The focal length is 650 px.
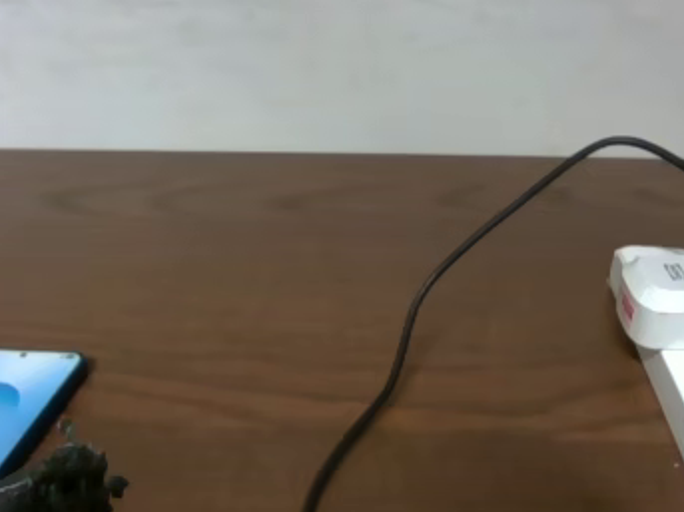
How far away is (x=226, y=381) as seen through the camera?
359 millimetres

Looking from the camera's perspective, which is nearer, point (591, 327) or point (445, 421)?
point (445, 421)

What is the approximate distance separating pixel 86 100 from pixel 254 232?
0.834 feet

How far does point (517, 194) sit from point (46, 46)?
0.44 metres

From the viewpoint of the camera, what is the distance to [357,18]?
555 millimetres

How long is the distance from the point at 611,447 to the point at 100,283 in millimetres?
336

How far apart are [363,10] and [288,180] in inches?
6.28

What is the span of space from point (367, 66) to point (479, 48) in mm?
100

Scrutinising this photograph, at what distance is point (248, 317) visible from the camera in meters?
0.41

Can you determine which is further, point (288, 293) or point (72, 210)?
point (72, 210)

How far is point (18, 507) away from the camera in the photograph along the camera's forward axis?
81 mm

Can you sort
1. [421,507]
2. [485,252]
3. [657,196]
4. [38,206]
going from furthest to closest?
[38,206] > [657,196] > [485,252] > [421,507]

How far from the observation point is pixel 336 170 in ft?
1.94

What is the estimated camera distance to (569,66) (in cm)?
55.0

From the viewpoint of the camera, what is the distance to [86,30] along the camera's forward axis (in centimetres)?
59.7

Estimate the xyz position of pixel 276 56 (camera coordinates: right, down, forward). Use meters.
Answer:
(-0.057, -0.178, 0.584)

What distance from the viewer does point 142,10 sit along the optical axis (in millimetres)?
580

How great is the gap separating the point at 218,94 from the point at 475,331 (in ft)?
1.17

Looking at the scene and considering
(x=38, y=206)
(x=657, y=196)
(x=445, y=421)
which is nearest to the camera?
(x=445, y=421)

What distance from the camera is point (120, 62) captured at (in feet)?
1.99

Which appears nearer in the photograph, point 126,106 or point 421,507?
point 421,507

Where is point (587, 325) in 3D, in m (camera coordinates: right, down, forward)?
(0.149, 0.042, 0.380)

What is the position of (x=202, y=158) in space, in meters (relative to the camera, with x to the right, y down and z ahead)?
(-0.130, -0.093, 0.628)
